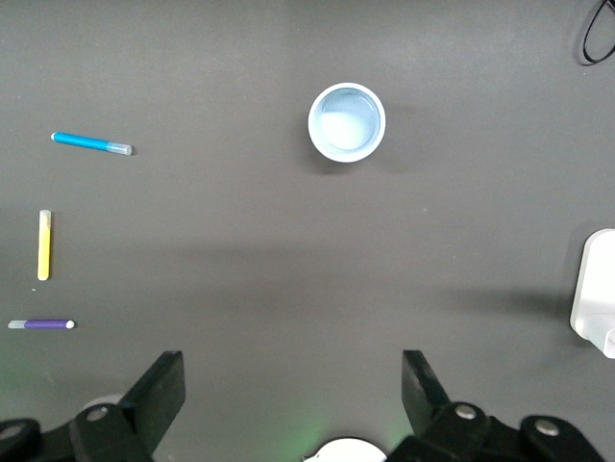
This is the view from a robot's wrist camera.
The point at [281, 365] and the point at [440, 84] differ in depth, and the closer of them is the point at [440, 84].
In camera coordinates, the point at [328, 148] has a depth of 48 cm.
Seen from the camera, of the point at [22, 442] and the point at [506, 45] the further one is the point at [506, 45].
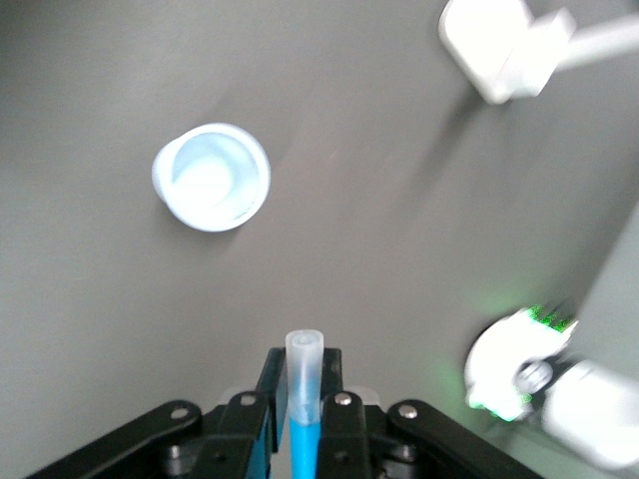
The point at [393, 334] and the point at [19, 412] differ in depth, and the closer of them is the point at [19, 412].
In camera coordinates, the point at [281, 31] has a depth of 43 cm.
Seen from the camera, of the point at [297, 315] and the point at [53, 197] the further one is the point at [297, 315].
